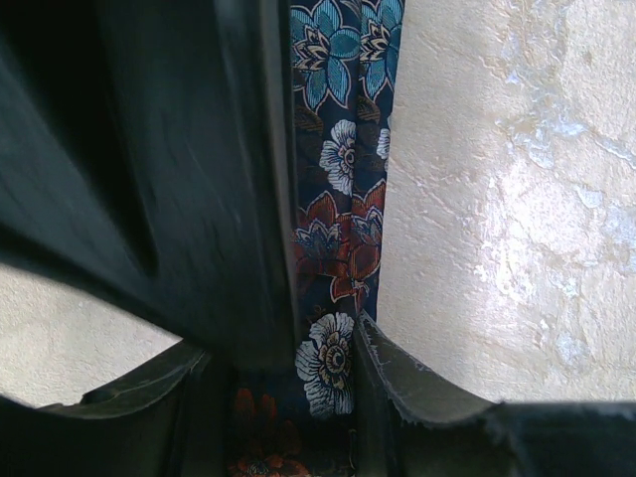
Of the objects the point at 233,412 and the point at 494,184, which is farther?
the point at 494,184

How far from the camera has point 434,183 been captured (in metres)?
0.16

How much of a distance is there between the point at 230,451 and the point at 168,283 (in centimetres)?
5.9

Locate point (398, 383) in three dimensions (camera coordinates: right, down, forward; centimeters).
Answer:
(1.5, 2.7, 8.0)

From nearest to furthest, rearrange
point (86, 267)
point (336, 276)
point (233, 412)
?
1. point (86, 267)
2. point (233, 412)
3. point (336, 276)

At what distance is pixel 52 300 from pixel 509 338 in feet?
0.57

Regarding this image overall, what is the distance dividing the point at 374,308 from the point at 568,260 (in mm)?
72

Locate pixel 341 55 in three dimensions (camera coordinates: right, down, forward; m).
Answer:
(0.008, -0.064, 0.149)

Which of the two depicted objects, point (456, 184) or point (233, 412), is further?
point (456, 184)

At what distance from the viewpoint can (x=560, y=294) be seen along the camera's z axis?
0.497 feet

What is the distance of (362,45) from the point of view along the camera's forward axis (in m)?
0.15

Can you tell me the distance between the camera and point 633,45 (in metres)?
0.15

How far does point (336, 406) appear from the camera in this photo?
0.12m

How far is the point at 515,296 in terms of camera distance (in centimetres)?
15.3

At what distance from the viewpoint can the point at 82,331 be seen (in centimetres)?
16.5

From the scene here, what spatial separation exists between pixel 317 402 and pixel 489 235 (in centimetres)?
8.5

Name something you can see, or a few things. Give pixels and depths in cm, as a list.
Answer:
- strip (343,149): 14.6 cm

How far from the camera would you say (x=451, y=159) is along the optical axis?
0.518ft
